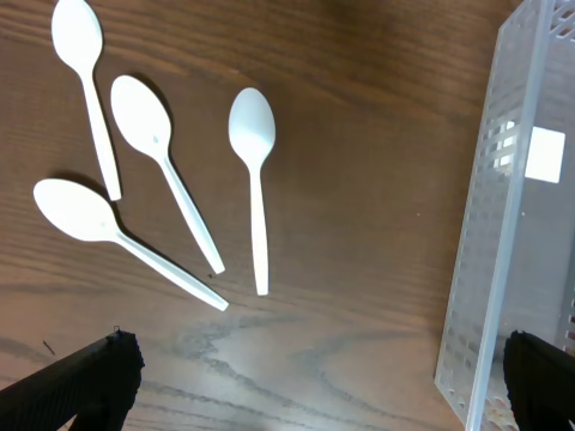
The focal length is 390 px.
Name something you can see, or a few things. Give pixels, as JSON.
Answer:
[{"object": "clear bin", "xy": [567, 216]}]

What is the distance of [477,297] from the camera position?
265 millimetres

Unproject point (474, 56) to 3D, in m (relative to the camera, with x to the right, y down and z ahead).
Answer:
(0.164, -0.139, 0.326)

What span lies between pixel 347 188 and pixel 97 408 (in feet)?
0.858

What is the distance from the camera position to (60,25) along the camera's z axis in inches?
12.65

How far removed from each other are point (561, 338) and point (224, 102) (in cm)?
35.0

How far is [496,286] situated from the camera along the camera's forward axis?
0.237m

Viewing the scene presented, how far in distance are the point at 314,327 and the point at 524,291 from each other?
0.185 m

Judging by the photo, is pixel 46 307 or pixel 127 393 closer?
pixel 127 393

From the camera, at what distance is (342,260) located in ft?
1.051

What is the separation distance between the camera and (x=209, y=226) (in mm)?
320

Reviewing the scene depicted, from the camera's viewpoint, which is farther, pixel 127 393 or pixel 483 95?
pixel 483 95

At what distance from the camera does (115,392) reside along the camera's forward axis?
0.290 feet

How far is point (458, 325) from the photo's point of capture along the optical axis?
29.4 cm

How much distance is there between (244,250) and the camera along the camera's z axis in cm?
32.0

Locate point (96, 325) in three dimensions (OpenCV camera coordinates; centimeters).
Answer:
(-15.0, 8.6, 31.7)

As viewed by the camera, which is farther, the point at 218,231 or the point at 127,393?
the point at 218,231

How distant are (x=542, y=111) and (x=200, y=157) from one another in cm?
29.6
